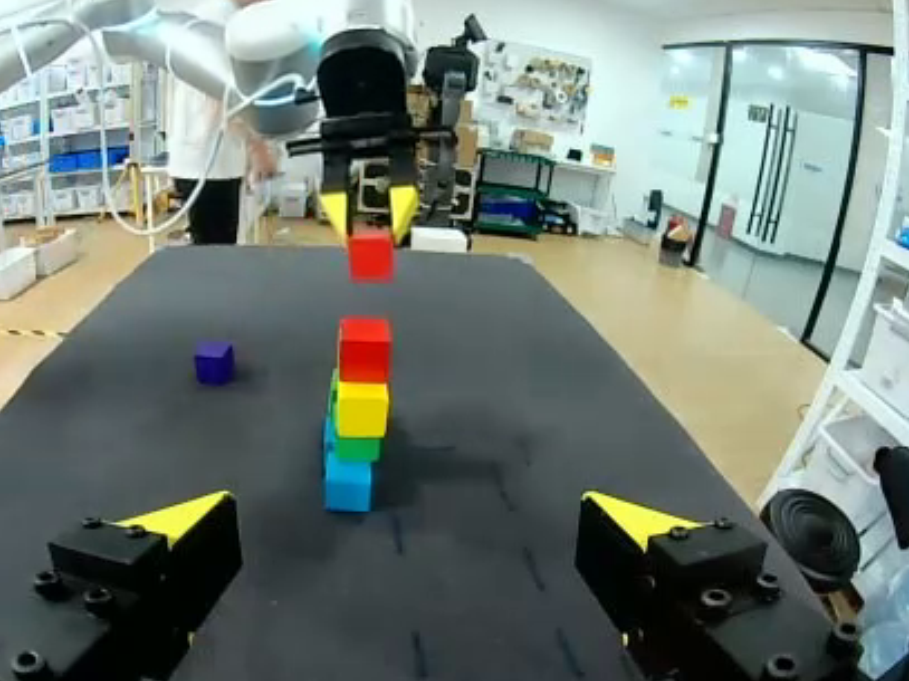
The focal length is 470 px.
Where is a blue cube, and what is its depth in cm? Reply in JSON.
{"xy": [349, 478], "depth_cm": 29.4}
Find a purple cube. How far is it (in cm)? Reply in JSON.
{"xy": [215, 356], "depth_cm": 40.7}
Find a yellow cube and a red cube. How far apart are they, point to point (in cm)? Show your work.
Yellow cube: at (362, 405), depth ≈ 28.0 cm
Red cube: at (362, 349), depth ≈ 27.8 cm
Offset in the image plane ≈ 3.4 cm
Depth offset = 28.0 − 27.8 = 0.2 cm
Straight-line distance = √(offset in the image plane² + depth offset²) = √(3.4² + 0.2²) = 3.4 cm
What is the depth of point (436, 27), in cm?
379.1
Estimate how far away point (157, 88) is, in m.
3.530
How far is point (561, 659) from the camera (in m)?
0.210
